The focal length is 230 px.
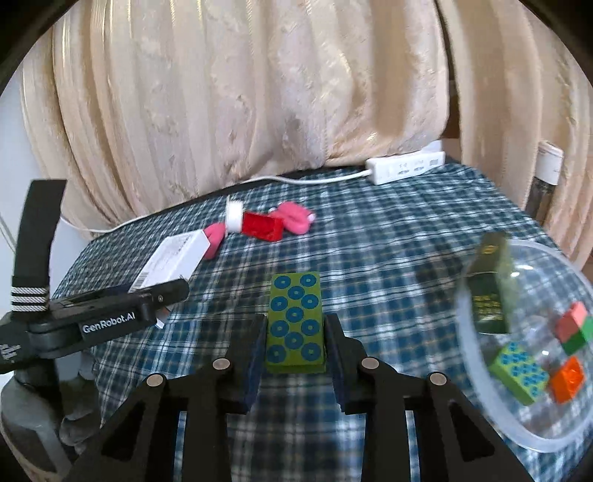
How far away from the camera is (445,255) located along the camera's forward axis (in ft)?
0.736

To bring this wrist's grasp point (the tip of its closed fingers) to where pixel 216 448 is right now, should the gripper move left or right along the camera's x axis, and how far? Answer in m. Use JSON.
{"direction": "left", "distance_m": 0.022}

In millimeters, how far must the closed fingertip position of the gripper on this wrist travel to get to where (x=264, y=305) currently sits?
104

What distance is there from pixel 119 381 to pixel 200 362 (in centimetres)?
12.2

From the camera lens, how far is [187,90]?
13.51 inches

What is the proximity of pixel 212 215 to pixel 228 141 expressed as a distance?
0.169 metres

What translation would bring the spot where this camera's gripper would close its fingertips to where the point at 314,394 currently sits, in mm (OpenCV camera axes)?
(11, 66, 25)

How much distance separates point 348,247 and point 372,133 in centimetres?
29.0

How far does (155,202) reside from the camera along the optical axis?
1.750ft

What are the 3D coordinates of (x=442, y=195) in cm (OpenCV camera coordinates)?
(24.5, -11.1, 31.9)

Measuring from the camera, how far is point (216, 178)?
1.626 feet

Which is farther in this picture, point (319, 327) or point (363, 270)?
point (363, 270)

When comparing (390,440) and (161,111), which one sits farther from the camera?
(161,111)

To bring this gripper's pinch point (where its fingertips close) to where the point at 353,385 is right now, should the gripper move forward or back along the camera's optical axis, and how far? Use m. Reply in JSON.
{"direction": "back", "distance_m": 0.060}

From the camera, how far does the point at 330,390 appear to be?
6.08 inches

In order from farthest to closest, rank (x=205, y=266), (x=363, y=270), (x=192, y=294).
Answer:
(x=205, y=266)
(x=192, y=294)
(x=363, y=270)

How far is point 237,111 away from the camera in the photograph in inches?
15.23

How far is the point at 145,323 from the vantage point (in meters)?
0.111

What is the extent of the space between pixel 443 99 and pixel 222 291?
0.484 metres

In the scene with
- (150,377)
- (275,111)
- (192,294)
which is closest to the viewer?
(150,377)

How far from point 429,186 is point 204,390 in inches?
16.71

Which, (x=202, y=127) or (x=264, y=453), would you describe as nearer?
(x=264, y=453)

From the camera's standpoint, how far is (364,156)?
1.283 feet

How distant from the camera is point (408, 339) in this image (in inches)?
6.68

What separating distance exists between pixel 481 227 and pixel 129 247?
2.228ft

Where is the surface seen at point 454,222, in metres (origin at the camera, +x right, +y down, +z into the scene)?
(0.220, -0.054, 0.264)

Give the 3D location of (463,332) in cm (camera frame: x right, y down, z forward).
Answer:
(12.1, 5.1, 12.9)
